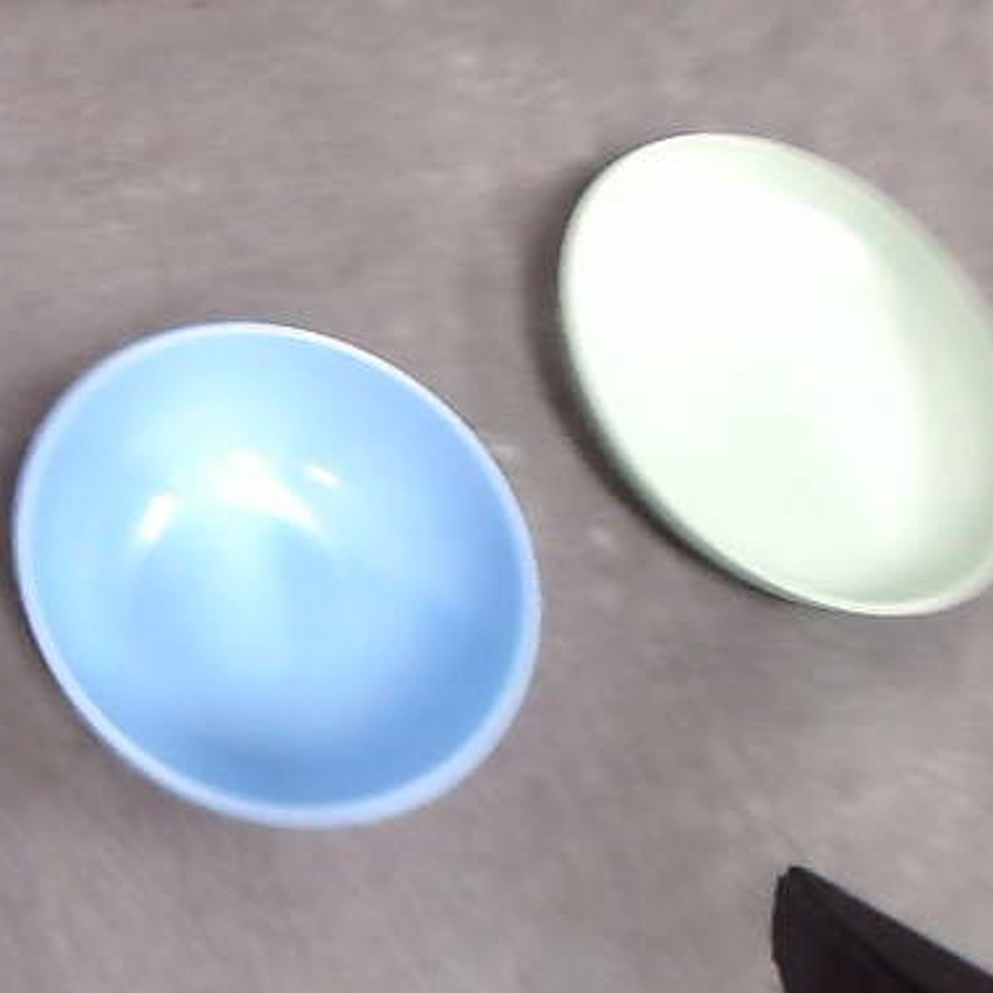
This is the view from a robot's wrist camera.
Prompt: If the camera had to face away from the green plate at [803, 385], which way would it rotate, right or left?
Response: left

Prompt: In photo terms, if a rope tied to the green plate at [803, 385] is pulled leftwards, does the green plate at [803, 385] move toward the centre or away from the centre?
Response: toward the centre

